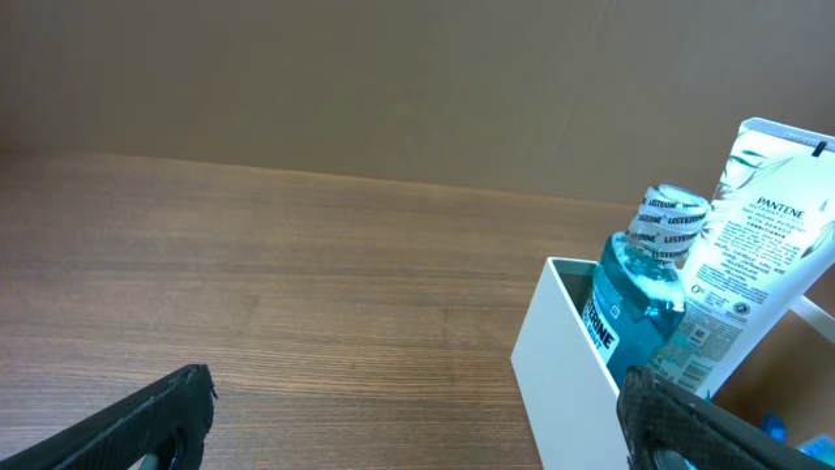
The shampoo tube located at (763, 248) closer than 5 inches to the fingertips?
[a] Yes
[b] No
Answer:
b
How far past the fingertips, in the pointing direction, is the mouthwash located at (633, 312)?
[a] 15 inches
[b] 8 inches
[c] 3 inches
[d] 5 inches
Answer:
d
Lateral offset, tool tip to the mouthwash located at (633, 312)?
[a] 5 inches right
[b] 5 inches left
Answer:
a
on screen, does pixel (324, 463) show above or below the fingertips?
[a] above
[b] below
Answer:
b
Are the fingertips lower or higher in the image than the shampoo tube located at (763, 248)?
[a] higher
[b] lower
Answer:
b
